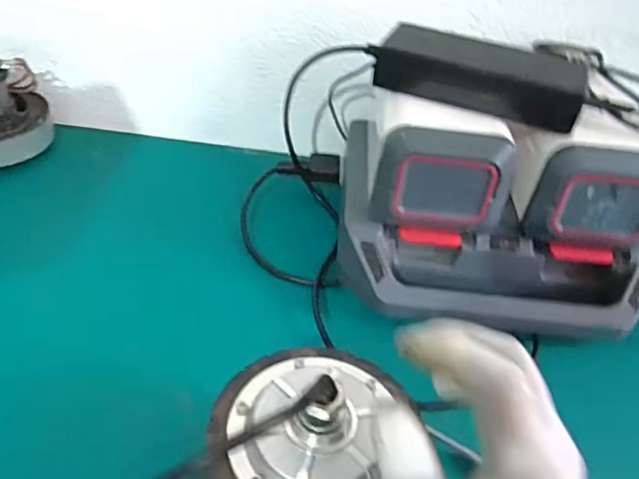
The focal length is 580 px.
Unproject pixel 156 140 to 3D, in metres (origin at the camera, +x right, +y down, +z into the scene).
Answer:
(-0.204, -0.124, 0.719)

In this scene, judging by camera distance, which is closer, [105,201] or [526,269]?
[526,269]

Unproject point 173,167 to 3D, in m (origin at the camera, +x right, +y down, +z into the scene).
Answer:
(-0.177, -0.087, 0.697)

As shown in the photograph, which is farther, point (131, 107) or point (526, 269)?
point (131, 107)

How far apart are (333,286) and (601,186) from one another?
248mm

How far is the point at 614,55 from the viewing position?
0.620 meters

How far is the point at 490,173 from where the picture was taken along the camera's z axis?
0.460m

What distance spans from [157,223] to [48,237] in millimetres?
113

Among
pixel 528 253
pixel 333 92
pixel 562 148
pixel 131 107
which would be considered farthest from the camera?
pixel 131 107

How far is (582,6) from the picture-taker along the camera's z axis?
0.599 metres

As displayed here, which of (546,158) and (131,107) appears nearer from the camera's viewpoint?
(546,158)

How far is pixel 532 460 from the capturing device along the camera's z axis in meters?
0.220

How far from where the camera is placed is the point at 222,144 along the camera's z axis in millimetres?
699

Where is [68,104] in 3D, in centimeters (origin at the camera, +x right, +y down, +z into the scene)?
(-30.7, -16.5, 70.1)

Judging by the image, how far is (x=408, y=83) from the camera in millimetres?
500

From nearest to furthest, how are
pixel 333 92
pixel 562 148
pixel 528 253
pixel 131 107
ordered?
pixel 562 148 → pixel 528 253 → pixel 333 92 → pixel 131 107

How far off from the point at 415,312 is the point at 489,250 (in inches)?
3.53

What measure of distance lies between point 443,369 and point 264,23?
0.504 m

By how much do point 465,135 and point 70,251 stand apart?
16.28 inches

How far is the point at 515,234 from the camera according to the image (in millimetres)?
510

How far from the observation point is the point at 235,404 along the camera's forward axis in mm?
336

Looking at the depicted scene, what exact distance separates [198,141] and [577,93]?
437 millimetres

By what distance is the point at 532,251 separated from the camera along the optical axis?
20.41 inches
